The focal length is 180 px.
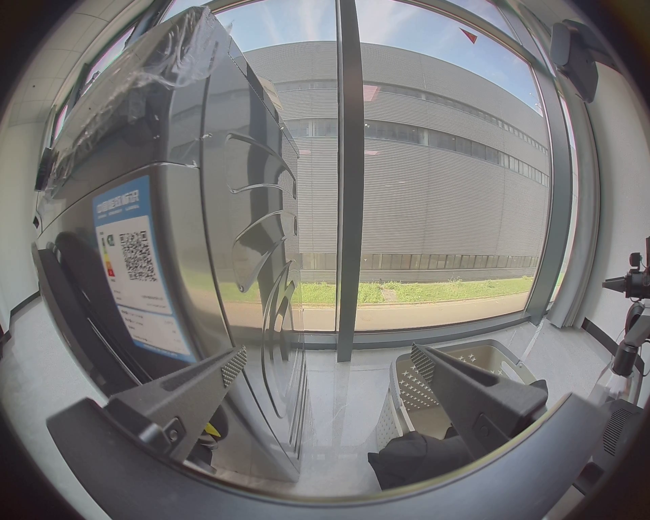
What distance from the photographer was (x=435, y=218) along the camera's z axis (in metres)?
0.71

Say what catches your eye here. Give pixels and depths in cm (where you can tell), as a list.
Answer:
- washing machine (224, 258): 12.3 cm
- basket (400, 398)

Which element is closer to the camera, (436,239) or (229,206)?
(229,206)

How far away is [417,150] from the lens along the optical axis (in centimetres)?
61.5

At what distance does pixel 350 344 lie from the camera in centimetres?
74.4

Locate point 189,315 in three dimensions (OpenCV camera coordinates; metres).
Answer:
(-0.079, 0.032, 0.085)

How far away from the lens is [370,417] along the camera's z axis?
0.48 metres

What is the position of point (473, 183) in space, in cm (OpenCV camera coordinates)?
(71.7, -36.8, 64.6)

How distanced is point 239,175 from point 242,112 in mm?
64

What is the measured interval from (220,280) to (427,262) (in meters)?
0.88

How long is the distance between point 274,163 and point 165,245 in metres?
0.20

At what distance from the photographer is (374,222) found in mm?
722

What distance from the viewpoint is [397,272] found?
0.80 metres

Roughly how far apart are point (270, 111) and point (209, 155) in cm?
17.1

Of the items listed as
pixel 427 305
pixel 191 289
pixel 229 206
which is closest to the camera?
pixel 191 289

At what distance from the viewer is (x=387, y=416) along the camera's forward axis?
11.63 inches

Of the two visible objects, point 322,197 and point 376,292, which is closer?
point 322,197

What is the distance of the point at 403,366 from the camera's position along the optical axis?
1.307 feet
